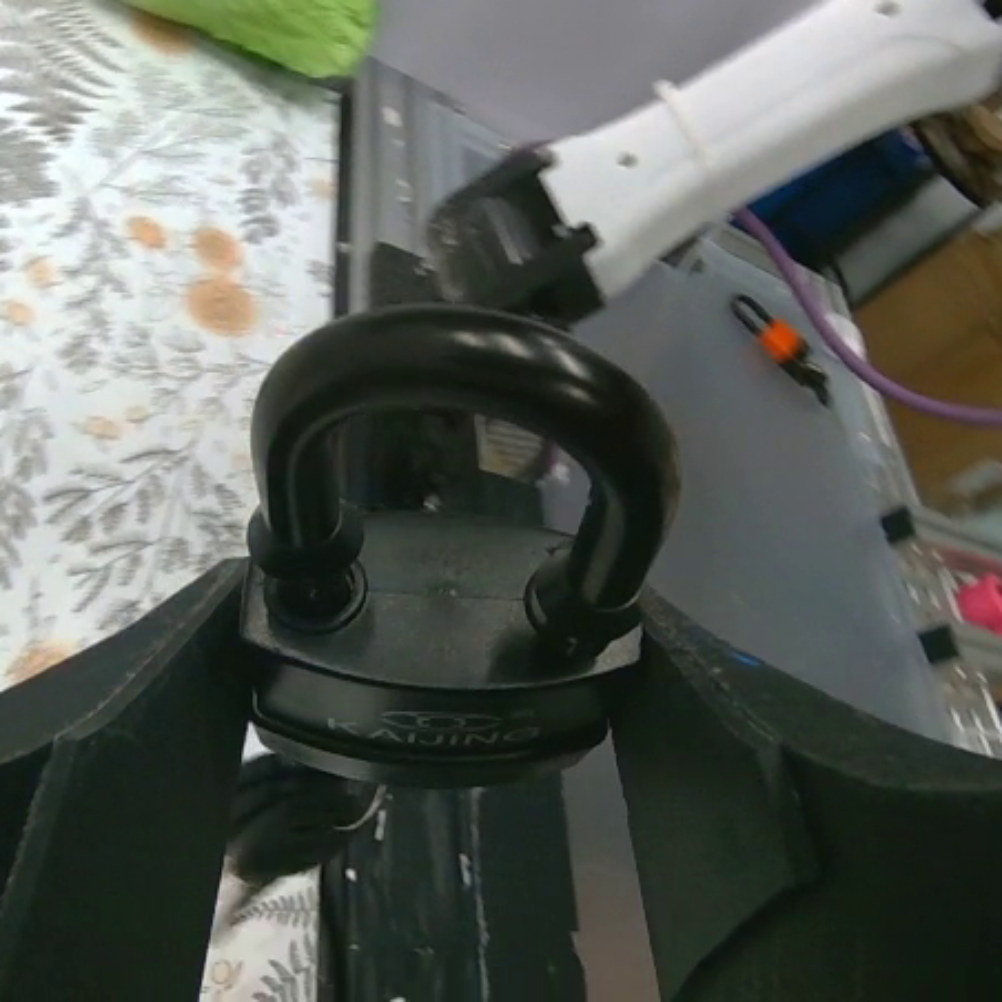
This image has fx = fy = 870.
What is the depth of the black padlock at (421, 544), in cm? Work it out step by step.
True span ≈ 4.8 cm
Opposite edges: (249, 535), (654, 558)
Span in pixels = √((654 - 249)² + (558 - 535)²) = 406 px
Depth = focal length · true span / span in pixels = 870 · 4.8 / 406 = 10.3 cm
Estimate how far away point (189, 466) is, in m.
0.411
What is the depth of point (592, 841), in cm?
43.2
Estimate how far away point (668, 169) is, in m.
0.388
